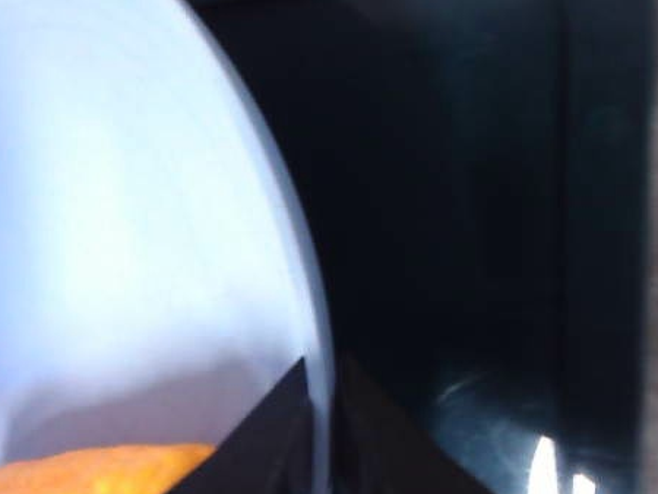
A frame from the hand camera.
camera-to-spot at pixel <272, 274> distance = 5.3in
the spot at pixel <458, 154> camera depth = 4.9in
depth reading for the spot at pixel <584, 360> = 4.7in
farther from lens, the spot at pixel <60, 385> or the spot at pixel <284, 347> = the spot at pixel <60, 385>
